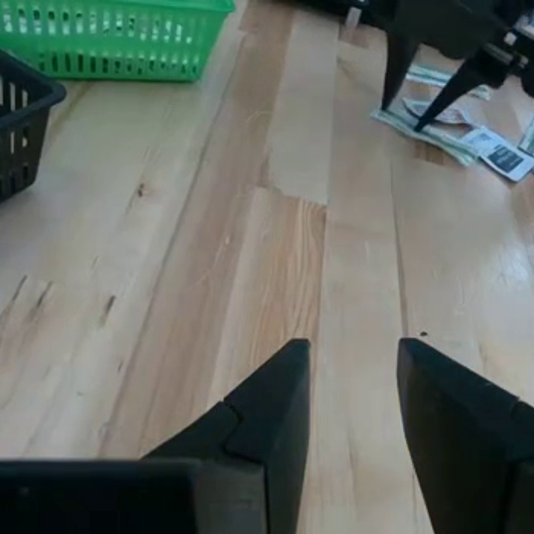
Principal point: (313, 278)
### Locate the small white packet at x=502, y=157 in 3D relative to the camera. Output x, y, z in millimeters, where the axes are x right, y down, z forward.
(156, -99, 401)

